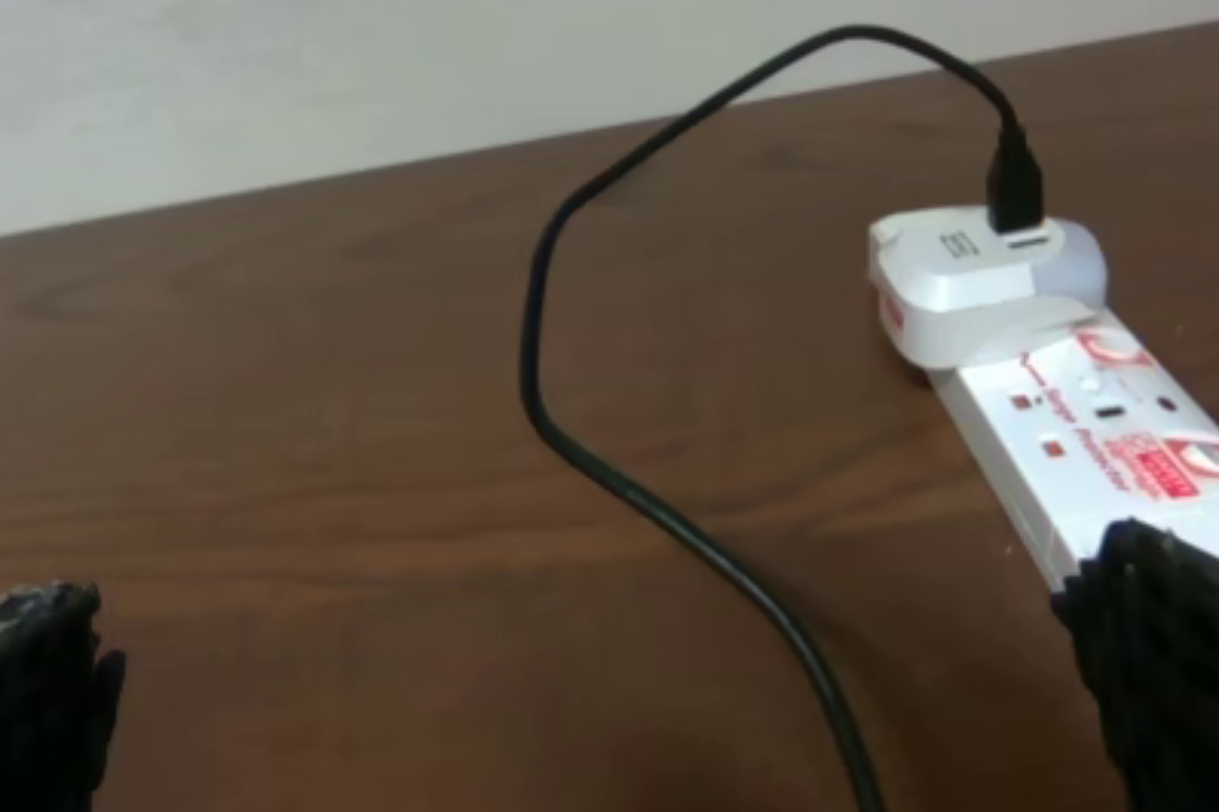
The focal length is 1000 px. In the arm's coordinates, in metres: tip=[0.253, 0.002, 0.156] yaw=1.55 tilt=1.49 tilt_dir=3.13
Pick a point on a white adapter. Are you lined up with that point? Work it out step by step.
White adapter: pixel (963, 274)
Where the gripper would land if it went straight down: below the picture
Error right in the picture ≈ 0.119 m
Error up in the picture ≈ 0.222 m
Picture right, in the arm's axes = (cos(yaw), sin(yaw)) = (cos(1.55), sin(1.55)) = (0.021, 1.000)
Picture up, in the arm's axes = (-sin(yaw), cos(yaw)) = (-1.000, 0.021)
Move = error right × picture right + error up × picture up = 0.119 × (0.021, 1.000) + 0.222 × (-1.000, 0.021) = (-0.220, 0.124) m
Goal = tip + move = (0.253, 0.002) + (-0.220, 0.124) = (0.033, 0.126) m
Length of the move = √((-0.220)² + 0.124²) = 0.253 m
Lined up (within 0.02 m)? 0.253 ≥ 0.02, so no
